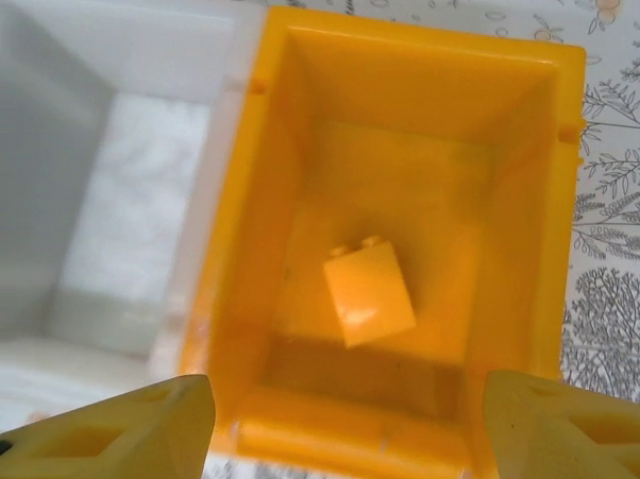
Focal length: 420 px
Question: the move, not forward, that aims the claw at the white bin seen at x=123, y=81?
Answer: left 119 millimeters and up 53 millimeters

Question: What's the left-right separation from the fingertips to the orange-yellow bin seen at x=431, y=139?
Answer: right 47 millimeters

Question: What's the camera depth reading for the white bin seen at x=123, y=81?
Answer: roughly 224 millimeters

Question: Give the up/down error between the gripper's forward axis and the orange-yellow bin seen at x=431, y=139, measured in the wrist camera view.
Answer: up 24 millimeters

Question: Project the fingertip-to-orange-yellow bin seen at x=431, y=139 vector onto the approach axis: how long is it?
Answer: roughly 154 millimeters

